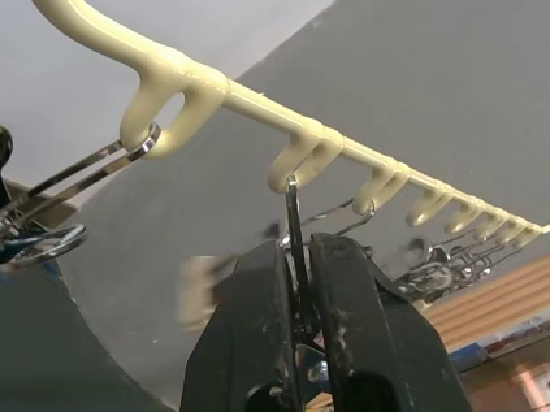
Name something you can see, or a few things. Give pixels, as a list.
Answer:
- clip (293, 230)

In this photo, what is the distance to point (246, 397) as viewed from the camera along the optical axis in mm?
64

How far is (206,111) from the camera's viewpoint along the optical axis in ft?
0.386

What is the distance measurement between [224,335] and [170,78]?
59mm

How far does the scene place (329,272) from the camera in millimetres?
82

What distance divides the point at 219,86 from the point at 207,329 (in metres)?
0.058

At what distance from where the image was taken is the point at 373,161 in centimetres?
18.2

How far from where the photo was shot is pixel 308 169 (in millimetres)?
144

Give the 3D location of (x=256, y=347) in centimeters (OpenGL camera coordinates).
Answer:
(-0.2, -1.9, -7.0)

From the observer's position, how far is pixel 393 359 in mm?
64

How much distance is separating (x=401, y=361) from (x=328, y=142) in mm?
79

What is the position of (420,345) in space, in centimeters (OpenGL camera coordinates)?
(2.0, -1.9, -7.0)

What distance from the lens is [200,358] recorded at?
0.232 feet

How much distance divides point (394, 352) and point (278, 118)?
0.072 meters

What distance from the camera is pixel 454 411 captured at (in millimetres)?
62
